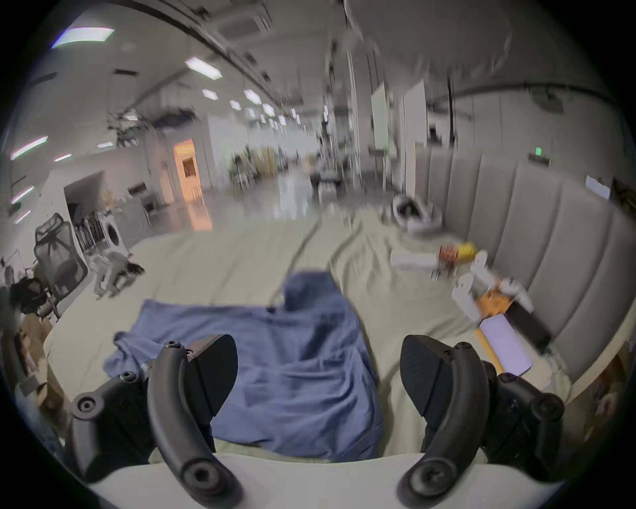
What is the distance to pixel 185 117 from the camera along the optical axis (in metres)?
4.495

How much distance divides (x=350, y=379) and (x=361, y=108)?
6.258m

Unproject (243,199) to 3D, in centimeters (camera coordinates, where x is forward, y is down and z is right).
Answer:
(426.7, -135.3, -181.5)

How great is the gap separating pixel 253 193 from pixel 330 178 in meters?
2.260

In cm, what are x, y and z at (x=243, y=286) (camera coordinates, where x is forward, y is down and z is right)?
(51.0, 9.1, -21.5)

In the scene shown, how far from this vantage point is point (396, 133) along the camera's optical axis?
120.08 inches

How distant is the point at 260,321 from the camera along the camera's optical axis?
39.8cm

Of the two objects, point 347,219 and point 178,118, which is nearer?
point 347,219

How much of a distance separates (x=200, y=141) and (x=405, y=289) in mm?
8042

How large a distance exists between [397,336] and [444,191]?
25.78 inches

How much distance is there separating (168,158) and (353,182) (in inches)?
278.93

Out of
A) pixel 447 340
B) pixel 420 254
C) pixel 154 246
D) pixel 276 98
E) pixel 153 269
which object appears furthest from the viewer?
pixel 276 98

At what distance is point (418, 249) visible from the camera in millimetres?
599

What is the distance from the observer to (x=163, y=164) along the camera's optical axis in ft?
16.796

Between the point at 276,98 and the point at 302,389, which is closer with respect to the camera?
the point at 302,389

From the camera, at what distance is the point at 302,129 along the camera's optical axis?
598.5 centimetres

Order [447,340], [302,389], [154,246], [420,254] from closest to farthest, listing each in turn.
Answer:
[302,389]
[447,340]
[420,254]
[154,246]

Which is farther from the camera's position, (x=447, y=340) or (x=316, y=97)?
(x=316, y=97)

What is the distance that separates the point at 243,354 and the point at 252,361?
2.7 cm

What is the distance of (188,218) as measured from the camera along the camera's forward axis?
361.5cm

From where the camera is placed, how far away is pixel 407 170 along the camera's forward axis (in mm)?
2846

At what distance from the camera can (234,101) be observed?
5.227 m

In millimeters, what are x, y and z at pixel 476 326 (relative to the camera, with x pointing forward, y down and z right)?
(308, 161, 358)
